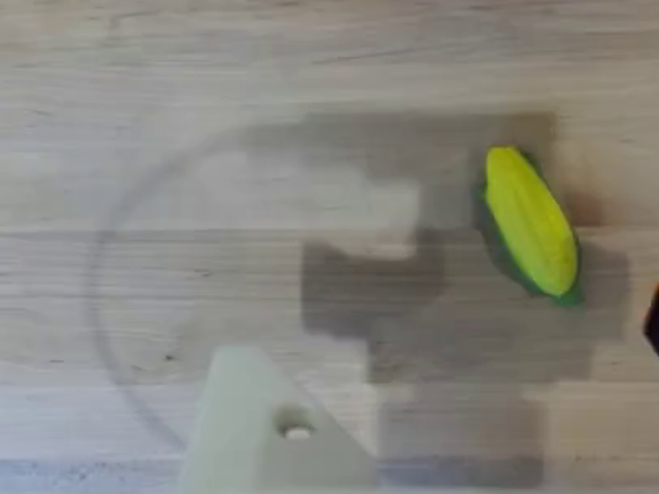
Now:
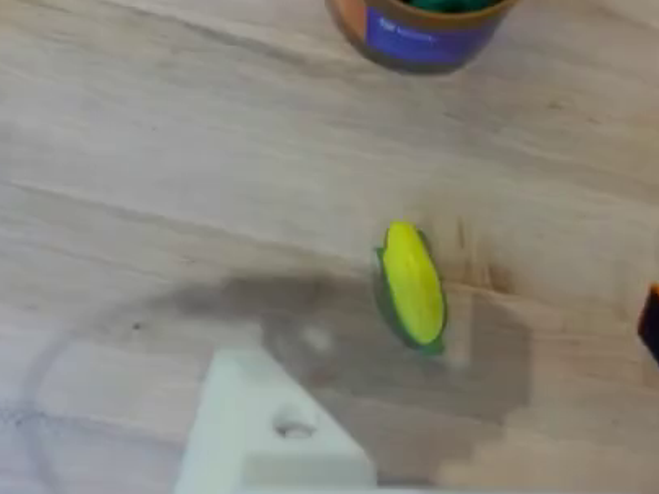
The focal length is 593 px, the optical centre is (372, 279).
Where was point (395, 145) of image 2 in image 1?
[414, 69]
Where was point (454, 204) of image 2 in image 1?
[505, 128]
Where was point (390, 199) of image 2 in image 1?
[422, 142]
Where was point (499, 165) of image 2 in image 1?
[558, 59]
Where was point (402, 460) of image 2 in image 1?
[496, 445]
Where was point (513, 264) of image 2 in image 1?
[595, 188]
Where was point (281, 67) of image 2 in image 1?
[247, 3]
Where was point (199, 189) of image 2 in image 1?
[192, 187]
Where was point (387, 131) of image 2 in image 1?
[400, 52]
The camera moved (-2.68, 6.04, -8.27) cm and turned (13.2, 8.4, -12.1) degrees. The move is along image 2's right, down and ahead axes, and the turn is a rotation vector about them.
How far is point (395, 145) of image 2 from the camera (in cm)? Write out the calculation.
Match in image 1: (414, 69)
Lens distortion: small
With the camera's turn undone = (414, 69) rotated by (-13.2, -8.4, 12.1) degrees = (354, 217)
Shift in y = 217 - 145 = 72 px
Pixels from centre = 217 - 279 = -62 px
Depth = (focal length * move down - pixels from centre * move ahead) / shift = (593 * 6.04 - (-62) * (-8.27)) / 72 = (3581.72 - 512.74) / 72 = 3068.98 / 72 = 42.6 cm
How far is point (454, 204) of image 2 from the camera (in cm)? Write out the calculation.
Match in image 1: (505, 128)
Lens distortion: small
With the camera's turn undone = (505, 128) rotated by (-13.2, -8.4, 12.1) degrees = (427, 289)
Shift in y = 289 - 204 = 85 px
Pixels from centre = 289 - 279 = 10 px
Depth = (focal length * move down - pixels from centre * move ahead) / shift = (593 * 6.04 - 10 * (-8.27)) / 85 = (3581.72 - (-82.7)) / 85 = 3664.42 / 85 = 43.1 cm
